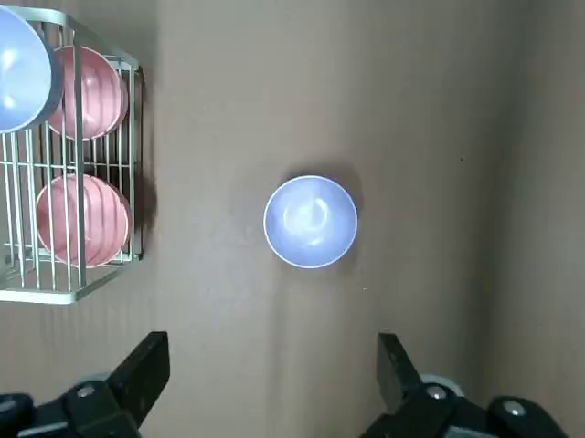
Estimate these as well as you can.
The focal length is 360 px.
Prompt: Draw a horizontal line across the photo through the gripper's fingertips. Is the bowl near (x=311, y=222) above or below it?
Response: Above

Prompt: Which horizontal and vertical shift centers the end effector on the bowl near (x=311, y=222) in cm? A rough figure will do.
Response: Right 3 cm and up 0 cm

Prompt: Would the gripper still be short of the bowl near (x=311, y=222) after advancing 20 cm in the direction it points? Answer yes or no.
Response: Yes

